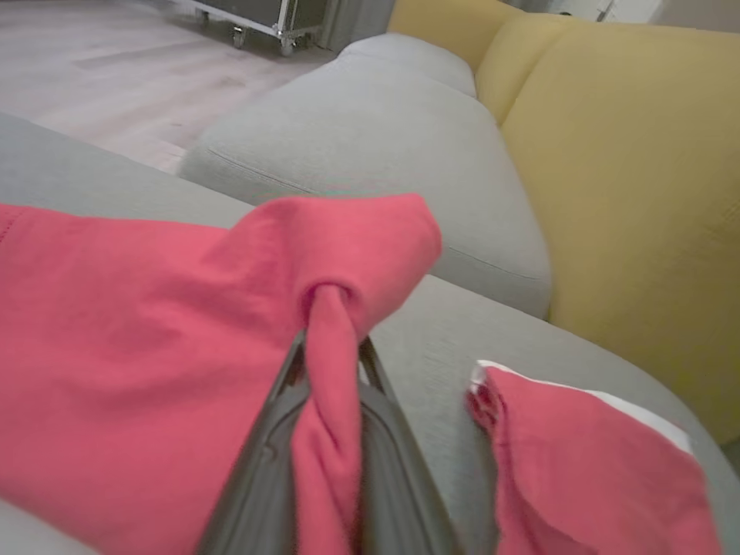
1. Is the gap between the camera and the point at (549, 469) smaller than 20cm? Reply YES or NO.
YES
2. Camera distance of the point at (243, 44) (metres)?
2.409m from the camera.
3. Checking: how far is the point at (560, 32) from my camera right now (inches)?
Maybe 51.9in.
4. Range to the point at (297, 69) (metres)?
Its depth is about 2.355m.
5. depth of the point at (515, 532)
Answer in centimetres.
Close to 13.7cm.
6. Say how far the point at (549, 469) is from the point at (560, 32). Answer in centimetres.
That's roughly 153.5cm.
